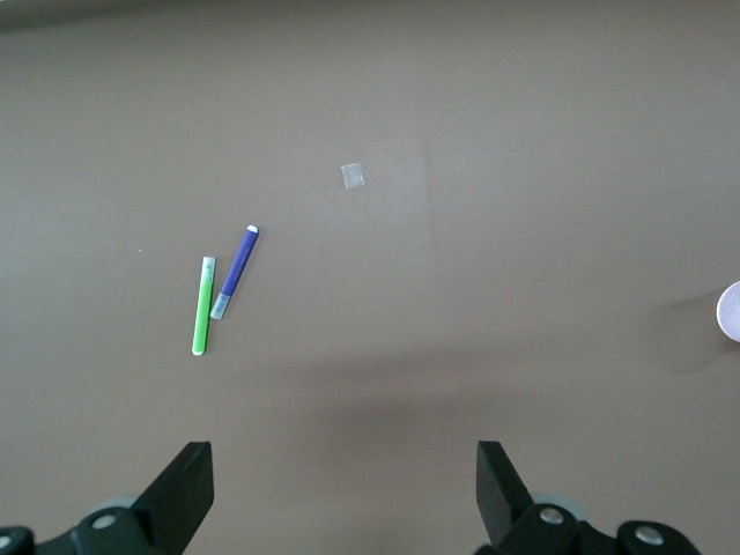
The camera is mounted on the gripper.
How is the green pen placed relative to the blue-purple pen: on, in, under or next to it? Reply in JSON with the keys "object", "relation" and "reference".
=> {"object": "green pen", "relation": "next to", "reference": "blue-purple pen"}
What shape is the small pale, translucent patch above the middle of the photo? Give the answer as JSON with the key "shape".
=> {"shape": "square"}
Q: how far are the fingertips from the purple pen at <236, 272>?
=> 17.6 inches
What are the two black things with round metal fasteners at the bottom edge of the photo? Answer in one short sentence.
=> They are the fingers of a robot gripper.
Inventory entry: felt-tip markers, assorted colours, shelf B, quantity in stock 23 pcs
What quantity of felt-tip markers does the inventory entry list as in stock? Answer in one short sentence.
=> The entry lists 23 pcs in stock.
